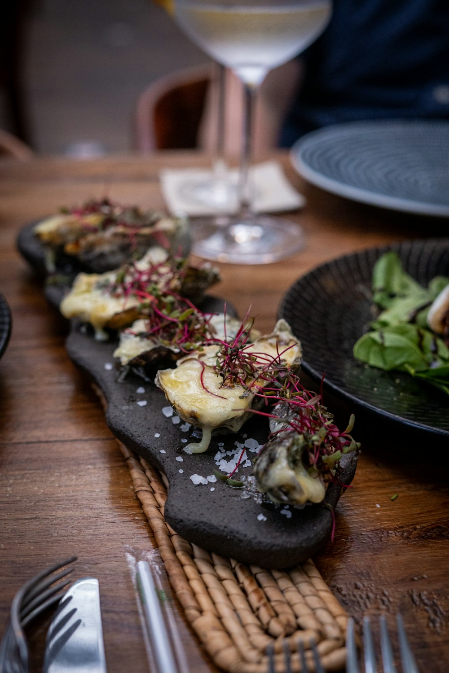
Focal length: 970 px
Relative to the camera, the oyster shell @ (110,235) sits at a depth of 59.2 centimeters.
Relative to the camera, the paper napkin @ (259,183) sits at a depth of 79.9 centimeters.
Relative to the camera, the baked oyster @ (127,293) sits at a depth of 53.4 centimeters.
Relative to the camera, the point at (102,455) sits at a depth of 47.8 centimeters.
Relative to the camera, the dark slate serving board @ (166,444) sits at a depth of 45.3 centimeters.
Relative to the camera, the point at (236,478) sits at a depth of 43.4 centimeters.
